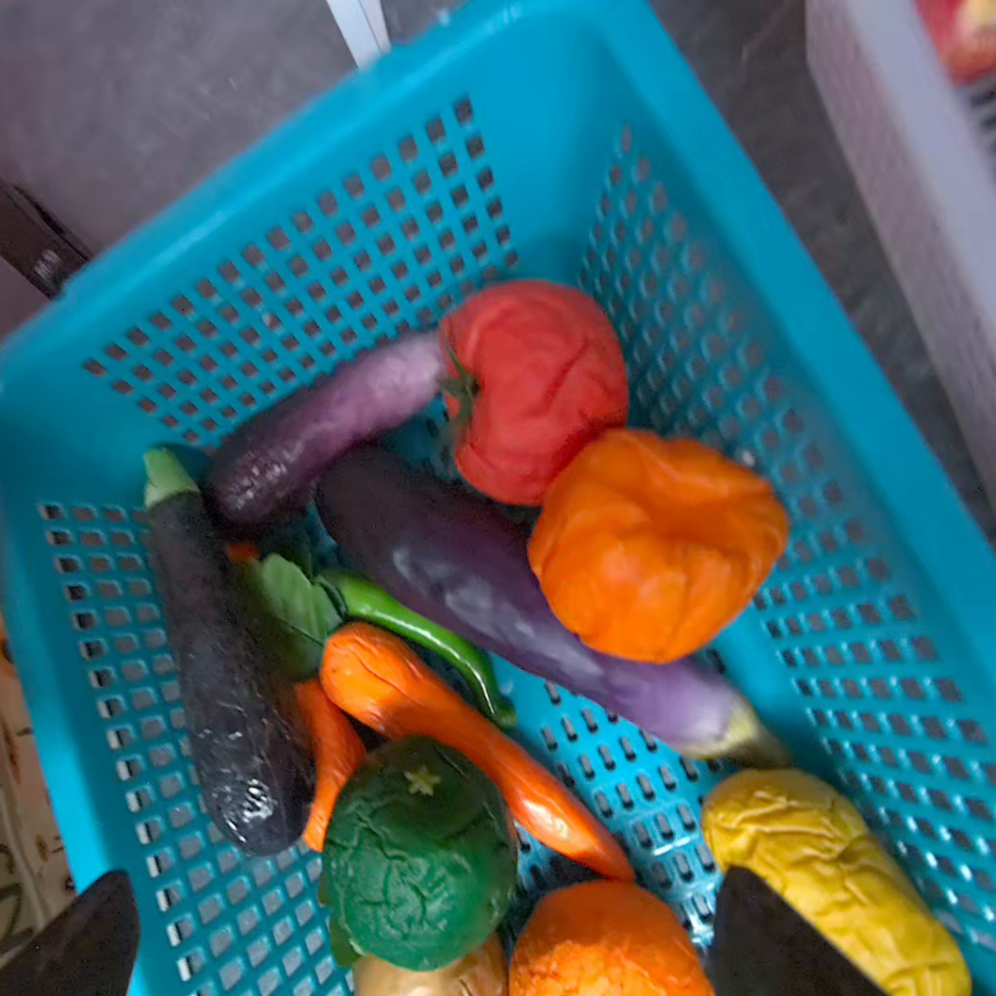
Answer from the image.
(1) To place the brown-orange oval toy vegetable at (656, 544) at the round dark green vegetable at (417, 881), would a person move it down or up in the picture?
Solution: down
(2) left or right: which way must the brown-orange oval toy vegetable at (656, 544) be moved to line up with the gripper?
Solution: left
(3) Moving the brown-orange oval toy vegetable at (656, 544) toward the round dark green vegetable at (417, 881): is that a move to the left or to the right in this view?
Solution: left
